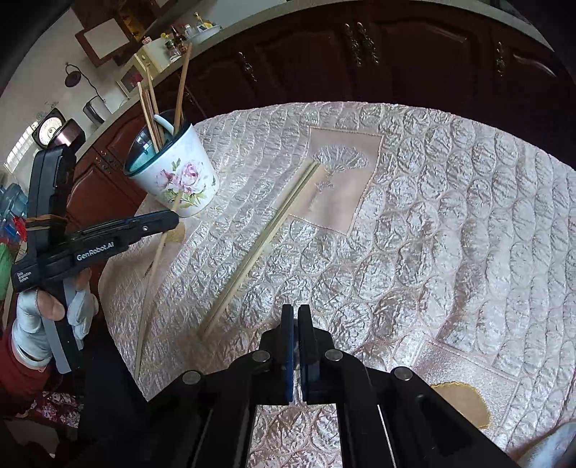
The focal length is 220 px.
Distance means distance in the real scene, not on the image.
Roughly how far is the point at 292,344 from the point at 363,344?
8.3 centimetres

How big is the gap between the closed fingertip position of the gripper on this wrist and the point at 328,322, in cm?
5.0

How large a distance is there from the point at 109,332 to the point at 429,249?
43.9 cm

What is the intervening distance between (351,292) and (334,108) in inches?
9.14

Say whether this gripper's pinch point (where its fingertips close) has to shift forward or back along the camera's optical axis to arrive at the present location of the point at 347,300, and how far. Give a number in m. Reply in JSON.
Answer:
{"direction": "forward", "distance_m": 0.042}

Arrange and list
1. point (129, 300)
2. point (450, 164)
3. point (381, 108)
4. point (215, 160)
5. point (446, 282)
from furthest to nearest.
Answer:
1. point (215, 160)
2. point (129, 300)
3. point (381, 108)
4. point (450, 164)
5. point (446, 282)

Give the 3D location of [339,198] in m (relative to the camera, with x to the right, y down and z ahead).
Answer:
(0.050, -0.059, 0.219)

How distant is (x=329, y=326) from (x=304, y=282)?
1.79 inches

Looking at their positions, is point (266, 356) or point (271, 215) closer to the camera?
point (266, 356)

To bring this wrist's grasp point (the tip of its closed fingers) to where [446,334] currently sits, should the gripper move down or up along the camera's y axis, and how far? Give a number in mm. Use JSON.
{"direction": "down", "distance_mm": 21}

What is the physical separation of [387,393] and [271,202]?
0.23m

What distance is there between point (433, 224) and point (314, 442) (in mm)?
207

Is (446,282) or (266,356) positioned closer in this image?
(266,356)

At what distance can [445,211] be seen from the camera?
0.17 m

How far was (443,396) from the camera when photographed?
10.4 centimetres

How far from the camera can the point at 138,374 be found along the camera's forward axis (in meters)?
0.20

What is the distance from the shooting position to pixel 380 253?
0.594 ft

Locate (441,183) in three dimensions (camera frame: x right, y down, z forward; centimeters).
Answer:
(15.4, -7.4, 18.0)

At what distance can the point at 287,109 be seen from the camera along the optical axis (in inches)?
11.02

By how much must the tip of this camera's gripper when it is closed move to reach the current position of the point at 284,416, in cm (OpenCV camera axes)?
(-0.5, 8.5, 0.7)

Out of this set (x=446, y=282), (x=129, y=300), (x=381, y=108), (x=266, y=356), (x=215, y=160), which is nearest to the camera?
(x=266, y=356)

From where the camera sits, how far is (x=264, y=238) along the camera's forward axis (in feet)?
0.75

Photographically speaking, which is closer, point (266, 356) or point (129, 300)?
point (266, 356)

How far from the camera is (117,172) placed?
2.927 feet

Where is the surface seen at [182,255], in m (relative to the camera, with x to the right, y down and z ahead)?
(-0.141, 0.000, 0.266)

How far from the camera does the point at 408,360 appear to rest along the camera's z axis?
0.422 feet

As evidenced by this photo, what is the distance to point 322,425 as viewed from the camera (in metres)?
0.12
